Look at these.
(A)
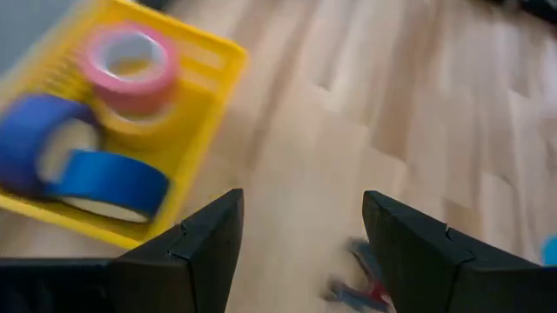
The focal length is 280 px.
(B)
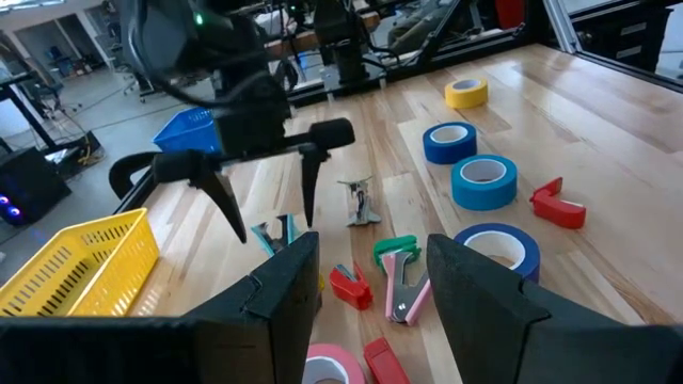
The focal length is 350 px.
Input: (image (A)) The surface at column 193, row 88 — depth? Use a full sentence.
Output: The depth of the surface at column 193, row 88 is 239 millimetres.
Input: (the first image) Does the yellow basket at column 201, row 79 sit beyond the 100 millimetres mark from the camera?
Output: yes
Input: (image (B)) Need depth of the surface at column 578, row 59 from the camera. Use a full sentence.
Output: In camera coordinates, the surface at column 578, row 59 has a depth of 557 millimetres.
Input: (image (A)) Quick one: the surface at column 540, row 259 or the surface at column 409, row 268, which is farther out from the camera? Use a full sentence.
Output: Comparing the surface at column 540, row 259 and the surface at column 409, row 268, the more distant object is the surface at column 540, row 259.
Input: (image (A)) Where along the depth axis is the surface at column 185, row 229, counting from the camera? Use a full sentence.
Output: The estimated depth of the surface at column 185, row 229 from the camera is 72 millimetres.
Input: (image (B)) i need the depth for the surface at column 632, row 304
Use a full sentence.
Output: From the lens, the surface at column 632, row 304 is about 220 millimetres away.
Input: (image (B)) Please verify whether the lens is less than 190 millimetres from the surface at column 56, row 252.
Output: no
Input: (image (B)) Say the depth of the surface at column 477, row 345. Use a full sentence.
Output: The surface at column 477, row 345 appears at a camera distance of 75 millimetres.
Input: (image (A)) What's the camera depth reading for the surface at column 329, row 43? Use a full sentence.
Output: In camera coordinates, the surface at column 329, row 43 has a depth of 318 millimetres.
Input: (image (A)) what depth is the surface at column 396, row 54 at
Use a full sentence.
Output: The photo places the surface at column 396, row 54 at a depth of 340 millimetres.
